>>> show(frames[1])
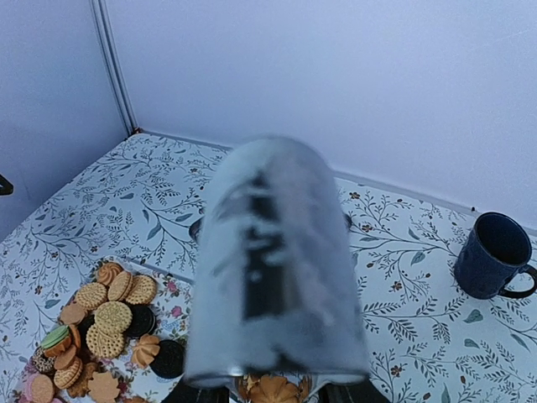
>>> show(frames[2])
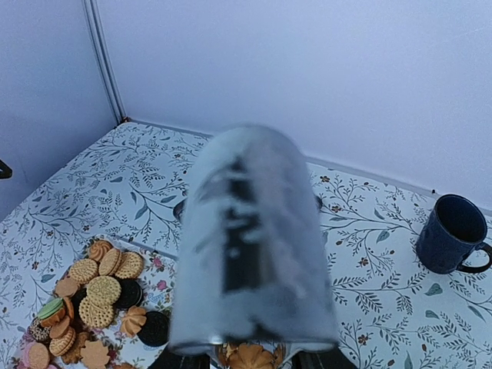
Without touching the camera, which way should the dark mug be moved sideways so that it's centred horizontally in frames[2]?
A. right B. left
B
